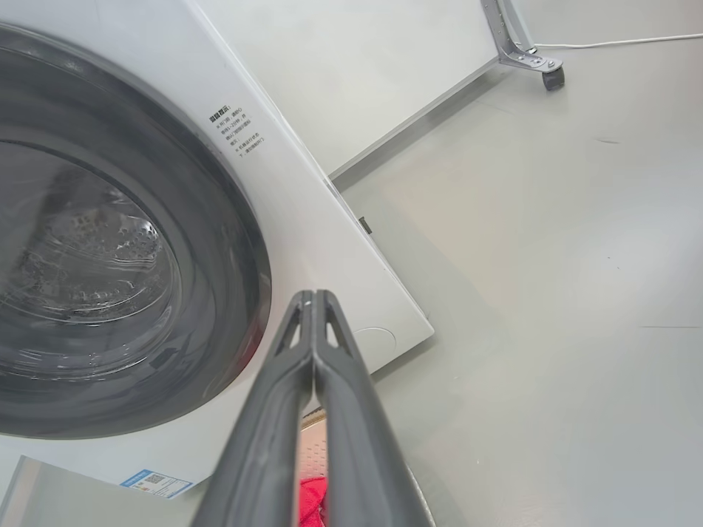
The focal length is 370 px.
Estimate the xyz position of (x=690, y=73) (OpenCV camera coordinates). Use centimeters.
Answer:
(65.6, -36.8, 73.5)

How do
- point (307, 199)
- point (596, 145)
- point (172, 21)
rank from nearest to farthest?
point (172, 21) < point (307, 199) < point (596, 145)

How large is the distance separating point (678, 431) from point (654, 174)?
17.26 inches

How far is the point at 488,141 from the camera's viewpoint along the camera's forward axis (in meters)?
0.961

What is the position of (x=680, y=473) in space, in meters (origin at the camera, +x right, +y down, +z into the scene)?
(0.345, 0.219, 0.367)

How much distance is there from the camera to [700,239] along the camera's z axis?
523 millimetres

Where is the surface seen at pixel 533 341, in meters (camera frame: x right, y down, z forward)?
(0.276, 0.118, 0.558)

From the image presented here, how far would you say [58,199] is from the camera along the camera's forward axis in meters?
0.369

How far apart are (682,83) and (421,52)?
0.554 m

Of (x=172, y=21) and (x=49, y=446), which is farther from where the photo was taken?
(x=49, y=446)

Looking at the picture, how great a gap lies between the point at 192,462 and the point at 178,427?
4.46 inches

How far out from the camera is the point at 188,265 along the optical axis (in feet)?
1.329

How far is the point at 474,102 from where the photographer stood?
3.714 ft

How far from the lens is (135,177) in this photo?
338mm

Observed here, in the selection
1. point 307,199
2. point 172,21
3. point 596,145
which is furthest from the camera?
point 596,145

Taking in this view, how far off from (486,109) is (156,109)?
977 millimetres

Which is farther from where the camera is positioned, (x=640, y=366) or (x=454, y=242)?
(x=454, y=242)

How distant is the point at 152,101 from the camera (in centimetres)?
30.0

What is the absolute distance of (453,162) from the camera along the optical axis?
989 mm

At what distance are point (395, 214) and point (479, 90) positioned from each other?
503 mm

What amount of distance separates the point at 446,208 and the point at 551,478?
602 mm

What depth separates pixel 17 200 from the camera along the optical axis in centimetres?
35.9
